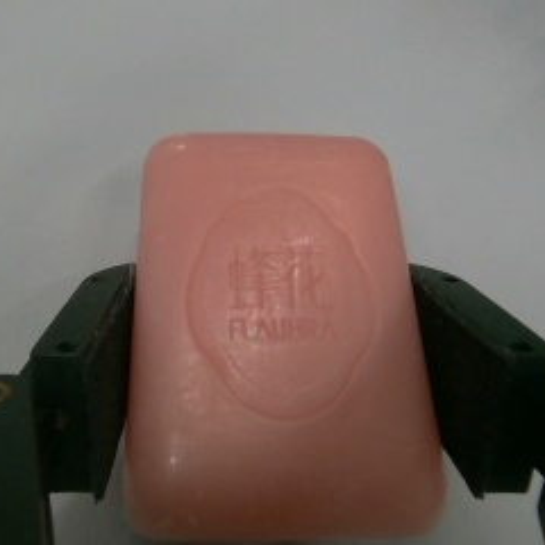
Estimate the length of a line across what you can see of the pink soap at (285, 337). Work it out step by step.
Physical span ≈ 4.7 cm
Endpoints: (135, 337), (418, 337)
Span in pixels = 418 − 135 = 283 px
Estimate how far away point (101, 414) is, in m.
0.072
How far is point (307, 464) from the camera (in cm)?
7.3
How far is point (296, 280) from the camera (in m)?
0.082
